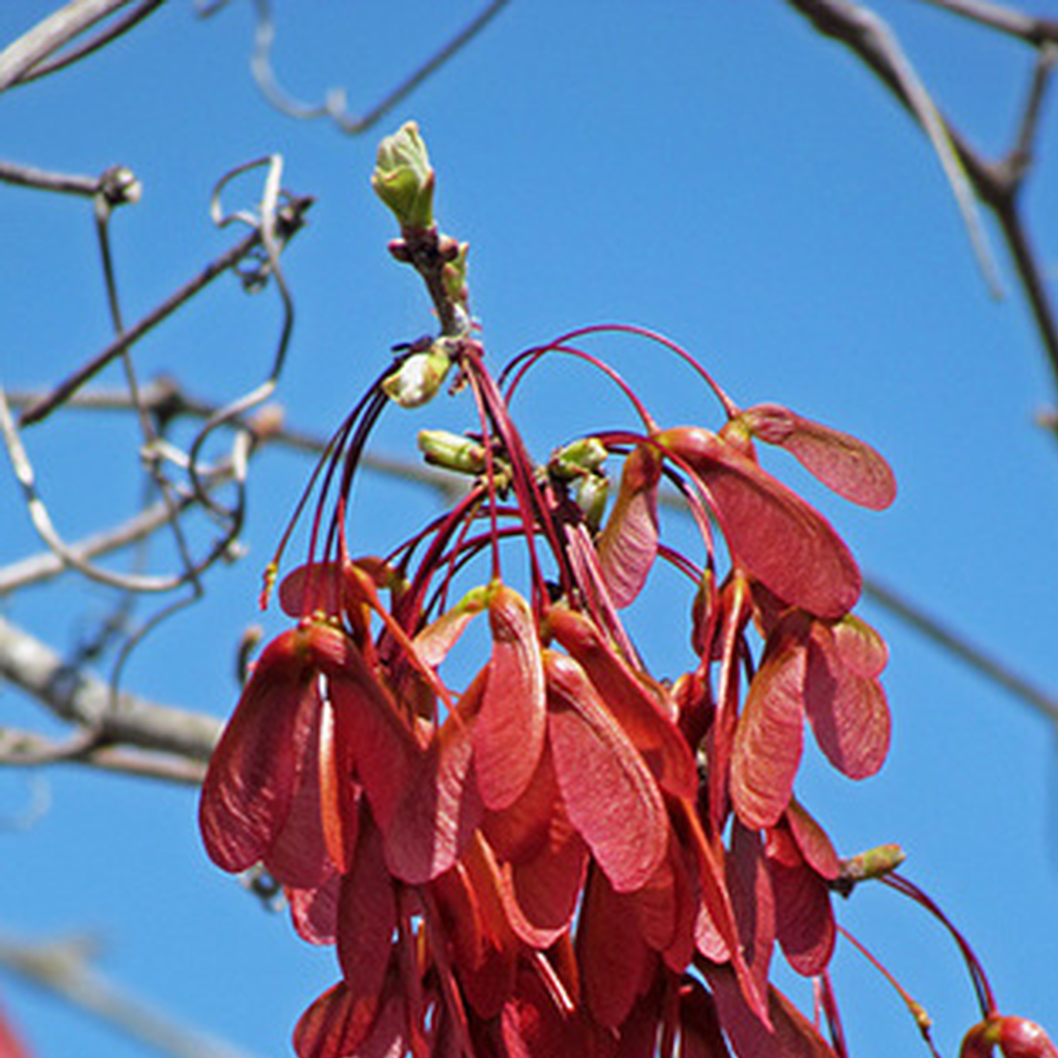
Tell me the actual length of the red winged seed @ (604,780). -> 2.0 cm.
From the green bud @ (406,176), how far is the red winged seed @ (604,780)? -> 6.2 cm.
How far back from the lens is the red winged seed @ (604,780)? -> 26.6 cm.
